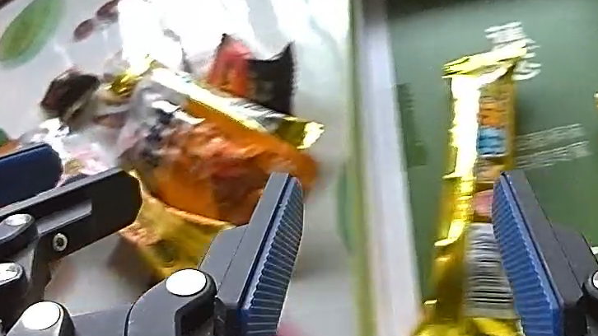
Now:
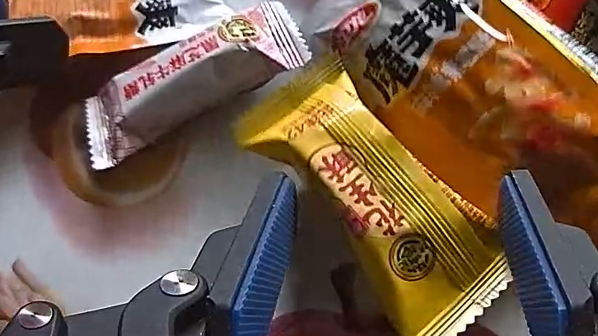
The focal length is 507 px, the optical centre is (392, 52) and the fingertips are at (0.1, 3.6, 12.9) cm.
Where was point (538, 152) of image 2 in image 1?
[222, 179]
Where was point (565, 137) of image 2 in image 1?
[233, 165]
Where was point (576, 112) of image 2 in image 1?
[237, 149]
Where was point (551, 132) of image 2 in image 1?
[225, 165]
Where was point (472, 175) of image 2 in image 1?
[196, 203]
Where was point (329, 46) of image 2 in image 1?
[123, 160]
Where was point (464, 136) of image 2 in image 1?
[188, 185]
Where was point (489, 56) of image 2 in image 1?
[189, 135]
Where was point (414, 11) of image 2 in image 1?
[155, 124]
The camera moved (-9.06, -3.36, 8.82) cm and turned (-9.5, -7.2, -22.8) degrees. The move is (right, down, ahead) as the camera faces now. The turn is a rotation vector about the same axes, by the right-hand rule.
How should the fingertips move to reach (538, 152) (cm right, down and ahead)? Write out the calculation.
Same point in image 1: (222, 179)
Lens distortion: too large to triangulate
Depth by eye ≈ 12.1 cm
Right of the camera ≈ 3.6 cm
Down from the camera ≈ 2.5 cm
From the fingertips = (right, down, depth) - fingertips = (3.6, 2.5, 12.1) - (0.1, 3.6, 12.9) = (3.5, -1.1, -0.8) cm
Would the fingertips close on that exact spot? maybe
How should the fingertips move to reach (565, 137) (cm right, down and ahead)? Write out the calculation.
Same point in image 1: (233, 165)
Lens distortion: too large to triangulate
Depth by eye ≈ 12.0 cm
Right of the camera ≈ 4.3 cm
Down from the camera ≈ 2.1 cm
From the fingertips = (right, down, depth) - fingertips = (4.3, 2.1, 12.0) - (0.1, 3.6, 12.9) = (4.2, -1.5, -0.9) cm
Would the fingertips close on that exact spot? maybe
